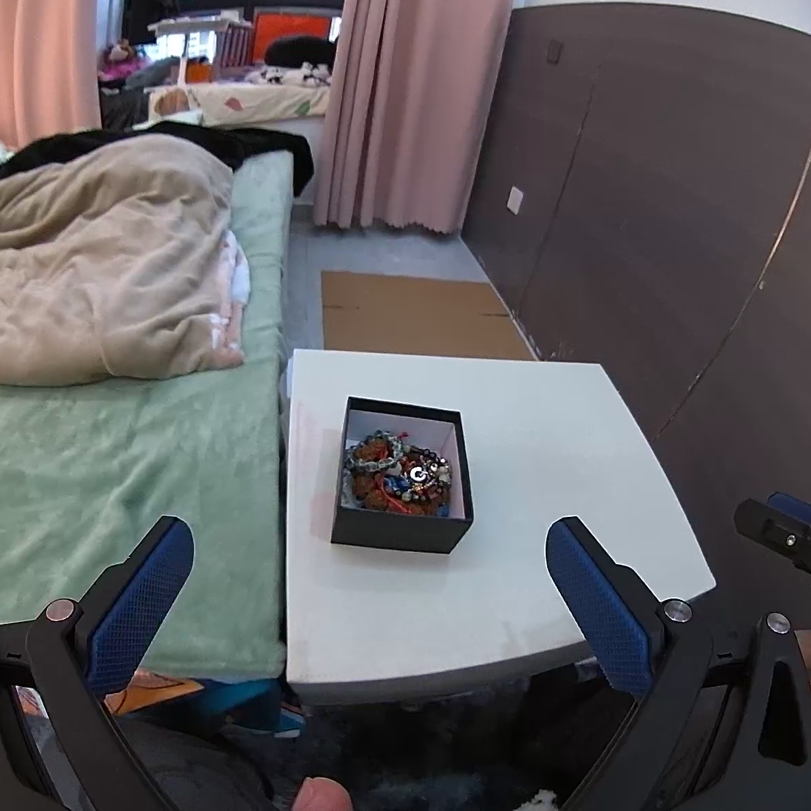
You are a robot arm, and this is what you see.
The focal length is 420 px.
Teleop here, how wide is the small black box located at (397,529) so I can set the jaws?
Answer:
11.0 cm
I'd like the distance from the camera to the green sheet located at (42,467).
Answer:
32.4 cm
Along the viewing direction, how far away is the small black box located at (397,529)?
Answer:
31.1 cm
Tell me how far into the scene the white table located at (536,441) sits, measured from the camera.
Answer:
44.6 cm
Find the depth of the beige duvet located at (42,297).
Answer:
40.3 cm
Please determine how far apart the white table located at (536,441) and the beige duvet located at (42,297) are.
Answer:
62.3 cm
